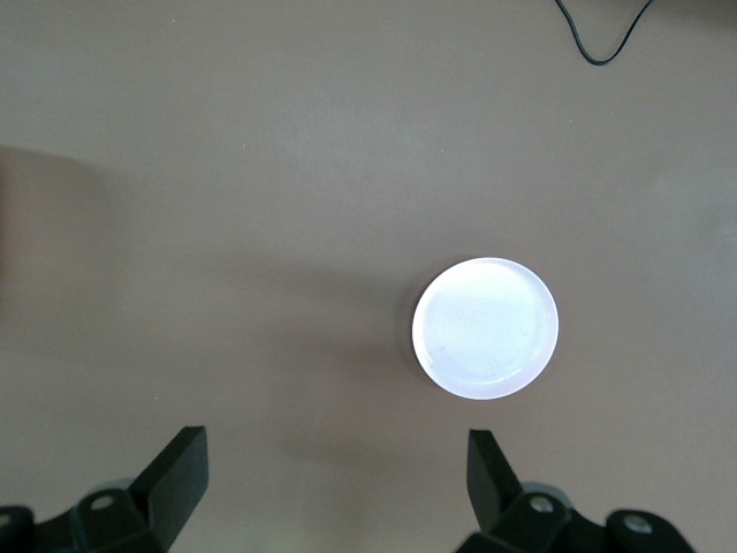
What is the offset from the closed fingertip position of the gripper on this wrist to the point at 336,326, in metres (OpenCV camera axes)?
(-0.034, 0.003, 0.414)

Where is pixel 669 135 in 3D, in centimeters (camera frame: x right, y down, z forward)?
(36.9, -17.7, 54.6)

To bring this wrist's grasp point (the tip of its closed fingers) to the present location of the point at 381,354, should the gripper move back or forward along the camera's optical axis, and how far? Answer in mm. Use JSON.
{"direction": "forward", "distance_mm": 420}

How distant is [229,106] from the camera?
535 millimetres

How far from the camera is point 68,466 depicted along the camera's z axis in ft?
1.97

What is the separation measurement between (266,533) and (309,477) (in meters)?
0.11

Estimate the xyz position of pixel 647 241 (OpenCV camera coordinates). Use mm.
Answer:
(354, -47, 566)

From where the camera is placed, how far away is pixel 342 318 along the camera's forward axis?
576 millimetres

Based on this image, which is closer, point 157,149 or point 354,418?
point 157,149

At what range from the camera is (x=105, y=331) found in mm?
574

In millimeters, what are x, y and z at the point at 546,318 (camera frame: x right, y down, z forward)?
(224, 52, 570)

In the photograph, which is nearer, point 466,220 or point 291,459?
point 466,220

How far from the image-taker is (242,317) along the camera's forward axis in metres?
0.57

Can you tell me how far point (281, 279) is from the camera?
0.57 m

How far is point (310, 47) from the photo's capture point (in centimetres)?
52.6

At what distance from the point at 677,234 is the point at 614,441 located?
0.29 m

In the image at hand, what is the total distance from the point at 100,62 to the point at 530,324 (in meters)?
0.62

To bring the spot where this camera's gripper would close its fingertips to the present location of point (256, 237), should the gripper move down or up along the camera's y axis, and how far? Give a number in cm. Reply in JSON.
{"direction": "up", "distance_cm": 11.0}

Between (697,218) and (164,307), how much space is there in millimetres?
691

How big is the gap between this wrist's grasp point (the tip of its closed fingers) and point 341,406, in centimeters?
44.4

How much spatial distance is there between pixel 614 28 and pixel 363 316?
46.2 cm

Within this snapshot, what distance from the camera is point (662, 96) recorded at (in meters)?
0.54

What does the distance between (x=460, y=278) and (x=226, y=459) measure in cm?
39.6

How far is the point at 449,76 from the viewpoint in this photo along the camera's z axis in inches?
20.99
